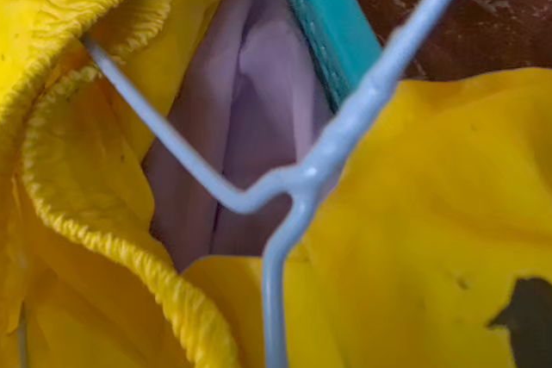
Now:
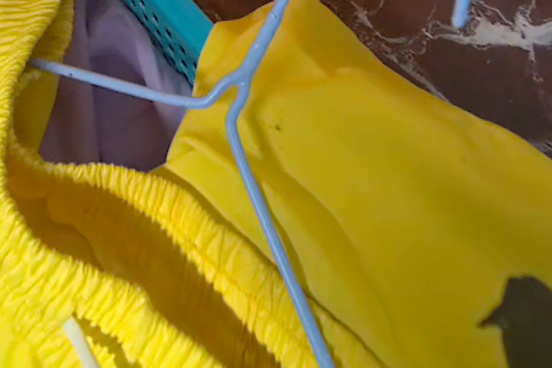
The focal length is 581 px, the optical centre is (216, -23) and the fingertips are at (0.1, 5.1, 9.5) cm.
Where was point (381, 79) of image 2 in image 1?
out of view
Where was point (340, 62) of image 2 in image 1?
out of view
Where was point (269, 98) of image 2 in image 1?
[440, 231]
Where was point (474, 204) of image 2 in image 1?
out of view
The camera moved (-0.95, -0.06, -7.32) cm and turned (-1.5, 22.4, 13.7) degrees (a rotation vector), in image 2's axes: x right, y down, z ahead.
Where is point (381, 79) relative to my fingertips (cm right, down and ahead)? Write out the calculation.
Same point in image 1: out of view, so can't triangulate
Depth ≈ 23.0 cm
Right of the camera ≈ 6.6 cm
Down from the camera ≈ 3.8 cm
From the fingertips = (right, down, depth) - fingertips = (6.6, 3.8, 23.0) - (0.1, 5.1, 9.5) = (6.5, -1.3, 13.5) cm
If I closed now, would that point be between the fingertips? no
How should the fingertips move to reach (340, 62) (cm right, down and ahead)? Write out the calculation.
Same point in image 1: out of view, so can't triangulate
Depth ≈ 24.0 cm
Right of the camera ≈ 5.1 cm
Down from the camera ≈ 3.3 cm
From the fingertips = (right, down, depth) - fingertips = (5.1, 3.3, 24.0) - (0.1, 5.1, 9.5) = (5.0, -1.8, 14.5) cm
If I closed now, would that point be between the fingertips? no
